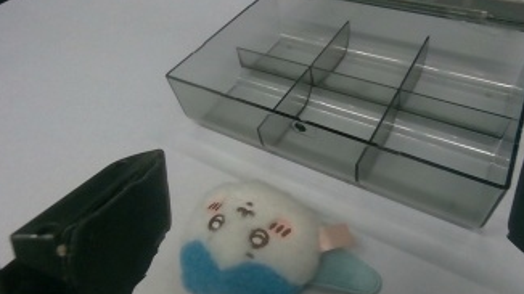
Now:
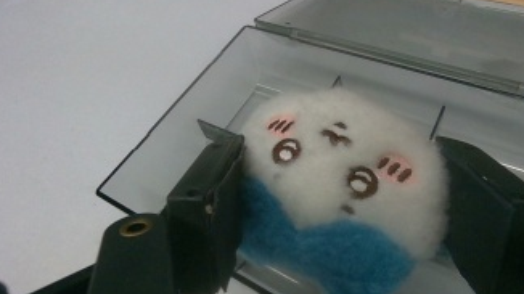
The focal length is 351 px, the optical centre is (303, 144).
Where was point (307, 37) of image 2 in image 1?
out of view
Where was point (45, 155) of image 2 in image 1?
[103, 85]
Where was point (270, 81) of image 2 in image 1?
[291, 34]
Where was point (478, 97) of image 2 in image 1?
[453, 26]
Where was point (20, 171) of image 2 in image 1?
[82, 95]
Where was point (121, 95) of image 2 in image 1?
[166, 46]
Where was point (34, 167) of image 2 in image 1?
[95, 93]
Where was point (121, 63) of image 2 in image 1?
[164, 26]
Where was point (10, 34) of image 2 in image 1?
[66, 8]
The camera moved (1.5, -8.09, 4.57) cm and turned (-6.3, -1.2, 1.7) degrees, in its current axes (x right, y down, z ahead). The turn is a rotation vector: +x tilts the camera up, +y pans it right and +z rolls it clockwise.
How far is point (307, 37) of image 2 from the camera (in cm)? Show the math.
In image 1: out of view, so can't triangulate
Depth by eye ~ 19.4 cm
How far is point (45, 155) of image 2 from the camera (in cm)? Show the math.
In image 1: (103, 85)
Lens distortion: small
Corrected for the turn = (103, 85) rotated by (6.3, 1.2, -1.7) degrees = (106, 51)
Shift in y = 51 - 155 = -104 px
Pixels from centre = 51 - 144 = -93 px
Depth = (focal length * move down - pixels from centre * move ahead) / shift = (351 * (-8.09) - (-93) * 4.57) / (-104) = (-2839.59 - (-425.01)) / (-104) = -2414.58 / (-104) = 23.2 cm
